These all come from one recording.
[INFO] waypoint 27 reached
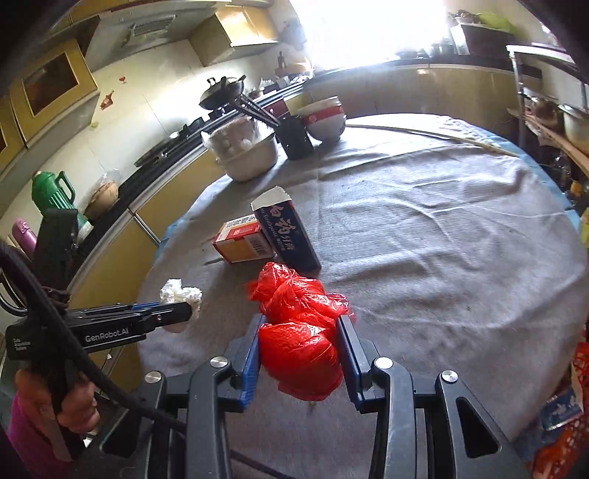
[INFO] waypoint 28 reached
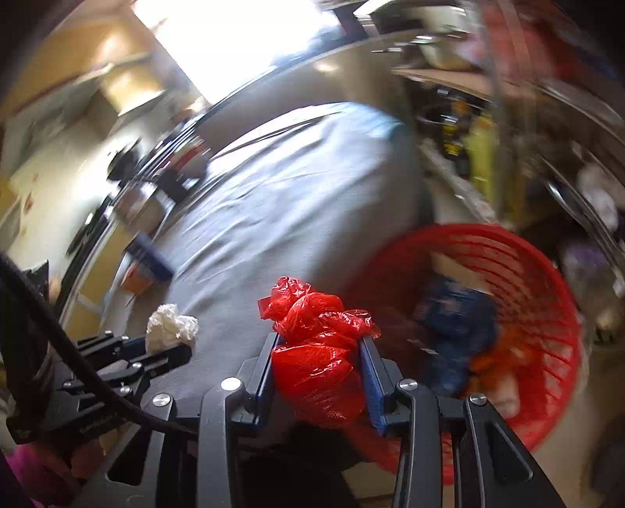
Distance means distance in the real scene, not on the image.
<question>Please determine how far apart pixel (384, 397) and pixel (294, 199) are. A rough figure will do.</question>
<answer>Around 25 centimetres.</answer>
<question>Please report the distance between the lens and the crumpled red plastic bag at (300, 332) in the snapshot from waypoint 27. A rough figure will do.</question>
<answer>Around 10 centimetres.</answer>
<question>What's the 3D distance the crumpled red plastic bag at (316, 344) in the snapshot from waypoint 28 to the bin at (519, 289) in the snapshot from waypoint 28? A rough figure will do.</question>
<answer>Around 23 centimetres.</answer>
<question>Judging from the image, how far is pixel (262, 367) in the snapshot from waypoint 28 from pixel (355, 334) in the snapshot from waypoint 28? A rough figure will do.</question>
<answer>Around 5 centimetres.</answer>
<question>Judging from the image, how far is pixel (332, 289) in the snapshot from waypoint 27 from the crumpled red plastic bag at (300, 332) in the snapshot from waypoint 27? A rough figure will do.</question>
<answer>Around 14 centimetres.</answer>
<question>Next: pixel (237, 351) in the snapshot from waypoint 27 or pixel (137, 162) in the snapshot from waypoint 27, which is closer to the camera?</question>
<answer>Pixel (237, 351) in the snapshot from waypoint 27.</answer>
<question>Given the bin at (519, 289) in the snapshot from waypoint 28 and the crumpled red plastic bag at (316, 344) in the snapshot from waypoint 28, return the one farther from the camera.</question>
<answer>The bin.</answer>
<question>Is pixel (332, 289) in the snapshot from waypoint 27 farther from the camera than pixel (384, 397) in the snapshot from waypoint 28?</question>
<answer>Yes.</answer>
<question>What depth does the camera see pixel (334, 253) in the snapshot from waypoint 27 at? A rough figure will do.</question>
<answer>Around 27 centimetres.</answer>
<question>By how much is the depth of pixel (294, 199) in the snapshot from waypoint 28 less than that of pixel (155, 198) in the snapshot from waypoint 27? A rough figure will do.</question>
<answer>31 centimetres.</answer>
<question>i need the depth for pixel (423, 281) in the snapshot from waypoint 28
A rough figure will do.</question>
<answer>Around 24 centimetres.</answer>
